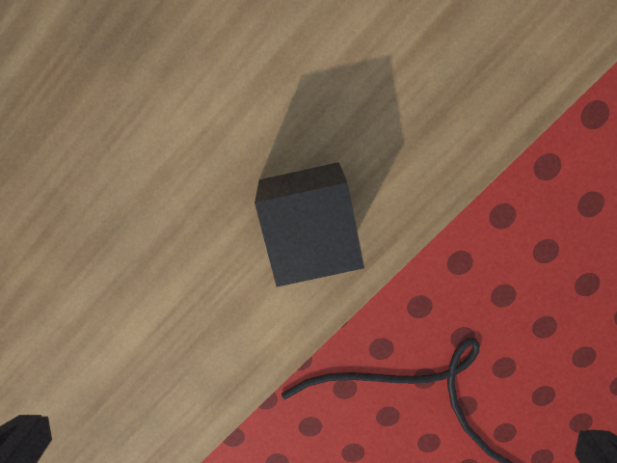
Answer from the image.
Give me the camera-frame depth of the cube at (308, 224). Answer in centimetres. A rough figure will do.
23
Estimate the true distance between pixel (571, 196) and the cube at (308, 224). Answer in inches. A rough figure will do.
5
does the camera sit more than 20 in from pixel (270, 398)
no
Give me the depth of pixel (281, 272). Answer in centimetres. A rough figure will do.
23
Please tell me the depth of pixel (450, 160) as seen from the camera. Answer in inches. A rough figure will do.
10
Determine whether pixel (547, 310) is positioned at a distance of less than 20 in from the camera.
yes
